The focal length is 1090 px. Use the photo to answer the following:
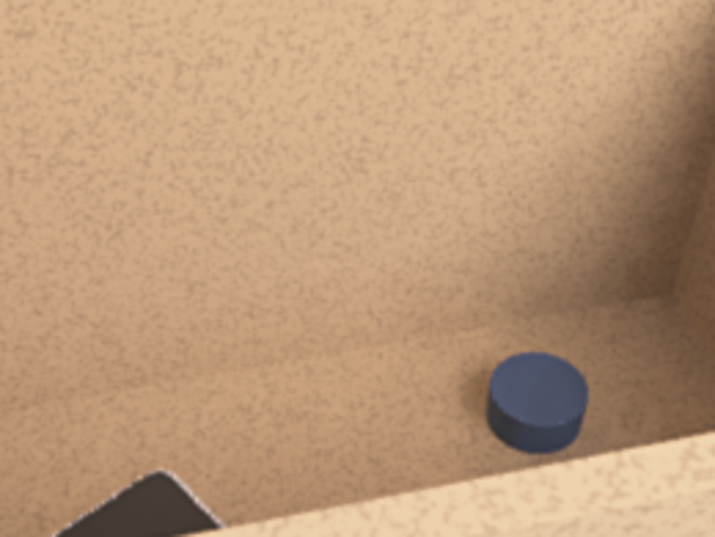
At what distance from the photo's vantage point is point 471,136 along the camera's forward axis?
46.3 centimetres

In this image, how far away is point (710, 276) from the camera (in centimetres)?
52.4

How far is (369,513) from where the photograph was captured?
0.207 meters

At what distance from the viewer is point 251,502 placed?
1.532 feet

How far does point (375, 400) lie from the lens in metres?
0.510

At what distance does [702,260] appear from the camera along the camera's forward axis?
0.530 meters

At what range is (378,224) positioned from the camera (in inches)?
19.01

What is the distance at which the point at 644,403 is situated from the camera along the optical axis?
51.1 cm
